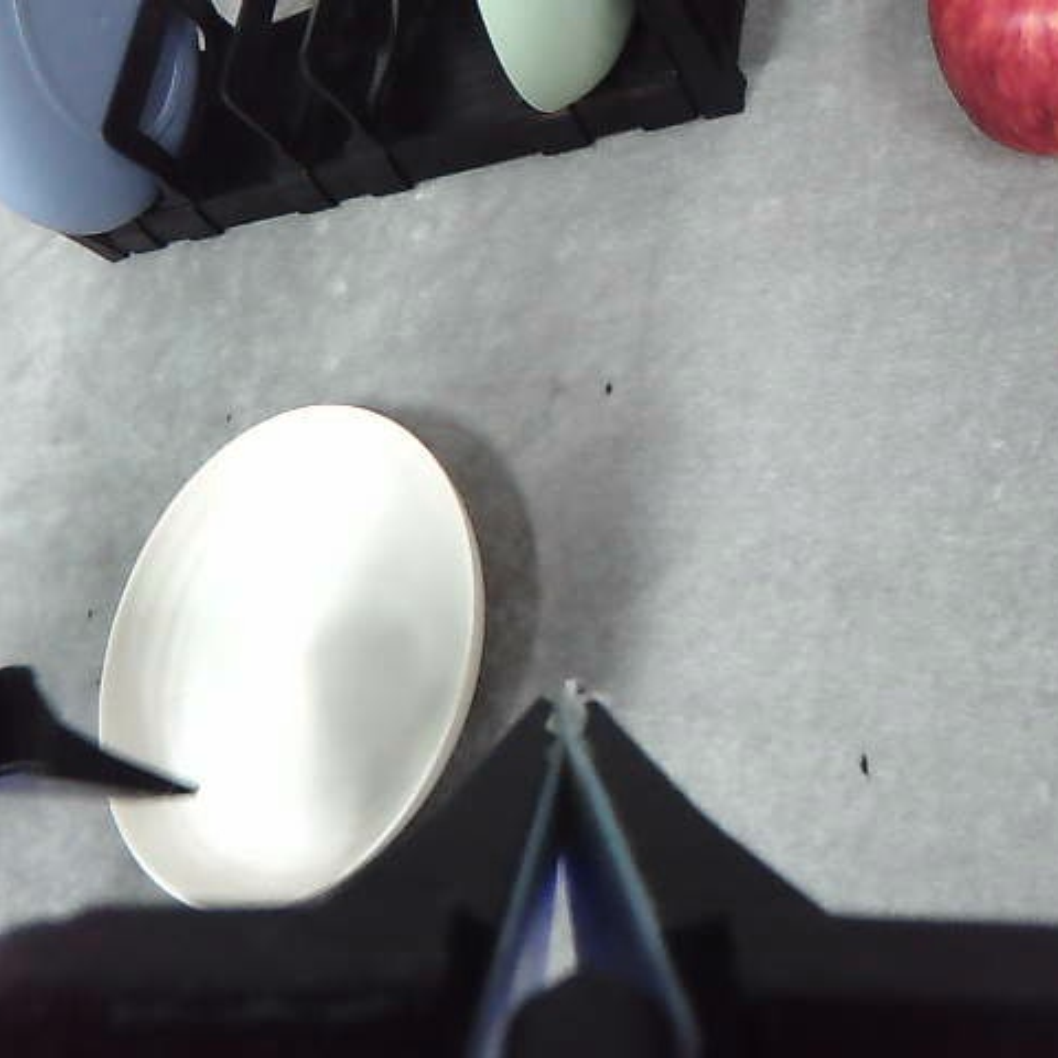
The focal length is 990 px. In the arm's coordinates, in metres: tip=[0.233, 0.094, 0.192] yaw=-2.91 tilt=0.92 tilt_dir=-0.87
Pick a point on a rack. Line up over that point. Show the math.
Rack: pixel (430, 113)
Where the gripper would land: (904, 851)
Error right in the picture ≈ -0.169 m
Error up in the picture ≈ 0.333 m
Picture right, in the arm's axes = (cos(yaw), sin(yaw)) = (cos(-2.91), sin(-2.91)) = (-0.973, -0.230)
Picture up, in the arm's axes = (-sin(yaw), cos(yaw)) = (0.230, -0.973)
Move = error right × picture right + error up × picture up = -0.169 × (-0.973, -0.230) + 0.333 × (0.230, -0.973) = (0.241, -0.285) m
New position = tip + move = (0.233, 0.094) + (0.241, -0.285) = (0.474, -0.191) m
Length of the move = √(0.241² + (-0.285)²) = 0.373 m
Lined up before the move (within 0.02 m)? 0.373 ≥ 0.02, so no
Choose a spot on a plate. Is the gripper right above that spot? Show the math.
Plate: pixel (298, 640)
Where the gripper would land: (904, 851)
Error right in the picture ≈ -0.240 m
Error up in the picture ≈ 0.096 m
Picture right, in the arm's axes = (cos(yaw), sin(yaw)) = (cos(-2.91), sin(-2.91)) = (-0.973, -0.230)
Picture up, in the arm's axes = (-sin(yaw), cos(yaw)) = (0.230, -0.973)
Move = error right × picture right + error up × picture up = -0.240 × (-0.973, -0.230) + 0.096 × (0.230, -0.973) = (0.256, -0.038) m
New position = tip + move = (0.233, 0.094) + (0.256, -0.038) = (0.489, 0.056) m
Length of the move = √(0.256² + (-0.038)²) = 0.259 m
Lined up (within 0.02 m)? 0.259 ≥ 0.02, so no
